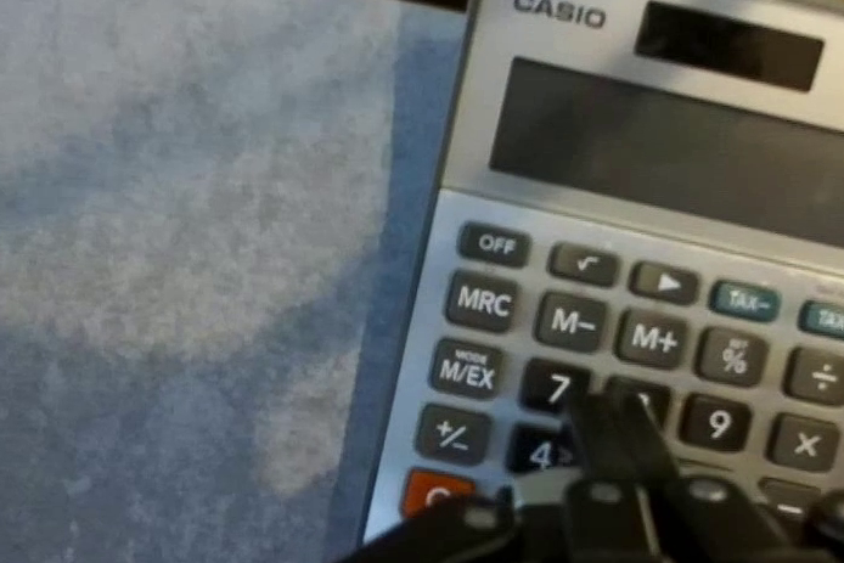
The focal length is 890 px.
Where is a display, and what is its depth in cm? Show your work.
Location: (601, 135)
Edges: (685, 212), (710, 102)
Span in pixels = √((710 − 685)² + (212 − 102)²) = 113 px
True span ≈ 2.2 cm
Distance = focal length × true span / span in pixels = 890 × 2.2 / 113 = 17.3 cm
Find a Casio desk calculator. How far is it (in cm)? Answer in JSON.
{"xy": [709, 125], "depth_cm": 18.2}
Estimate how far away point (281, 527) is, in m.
0.20
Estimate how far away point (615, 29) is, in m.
0.18
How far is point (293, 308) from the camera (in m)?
0.20
